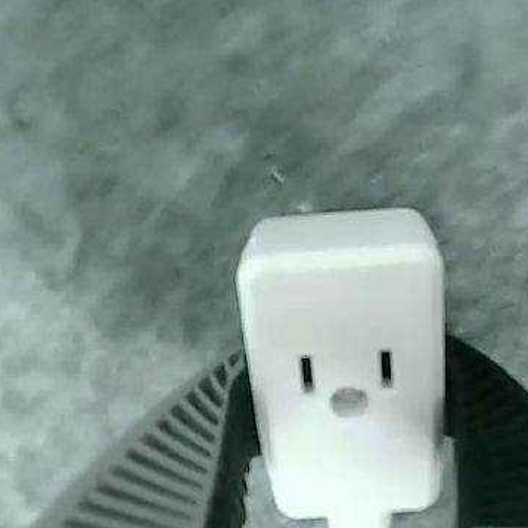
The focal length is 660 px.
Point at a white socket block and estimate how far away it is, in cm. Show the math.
Location: (339, 289)
Edges: (250, 383), (443, 371)
Size in pixels = sqrt((443 - 250)**2 + (383 - 371)**2) = 193 px
True size ~ 3.1 cm
Depth = focal length * true size / size in pixels = 660 * 3.1 / 193 = 10.6 cm
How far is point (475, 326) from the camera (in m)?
0.122
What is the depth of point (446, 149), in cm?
10.7
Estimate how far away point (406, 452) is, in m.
0.112
